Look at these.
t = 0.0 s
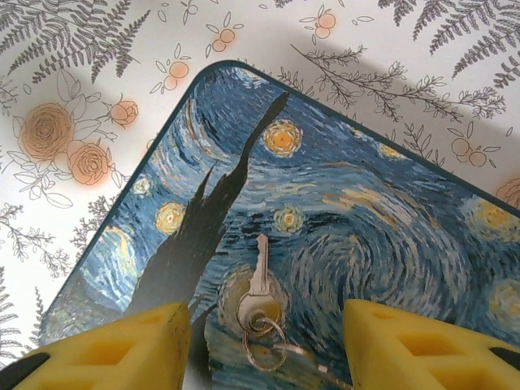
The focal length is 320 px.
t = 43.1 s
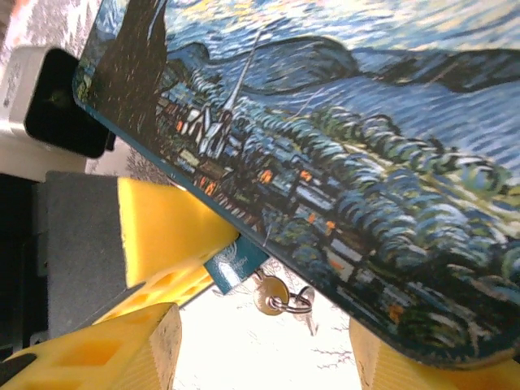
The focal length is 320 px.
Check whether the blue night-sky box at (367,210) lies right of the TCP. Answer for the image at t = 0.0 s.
yes
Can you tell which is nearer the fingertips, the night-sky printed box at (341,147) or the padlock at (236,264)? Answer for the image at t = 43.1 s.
It would be the padlock.
